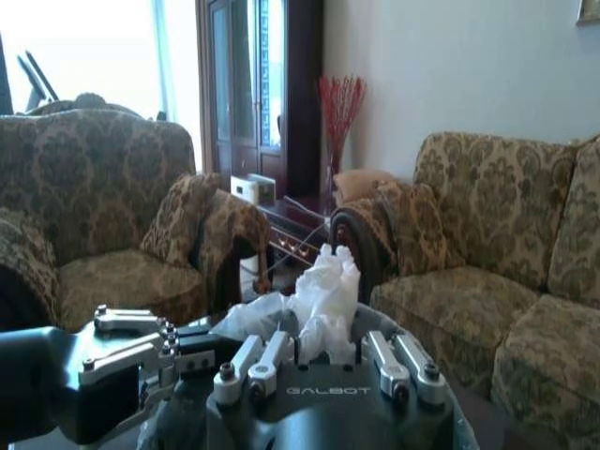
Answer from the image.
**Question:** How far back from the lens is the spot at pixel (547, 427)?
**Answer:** About 3.0 ft.

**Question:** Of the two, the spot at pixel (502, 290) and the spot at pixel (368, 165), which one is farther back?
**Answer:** The spot at pixel (368, 165).

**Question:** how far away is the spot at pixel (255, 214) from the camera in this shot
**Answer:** About 5.0 ft.

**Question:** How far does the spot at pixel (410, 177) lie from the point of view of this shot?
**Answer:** About 7.4 ft.

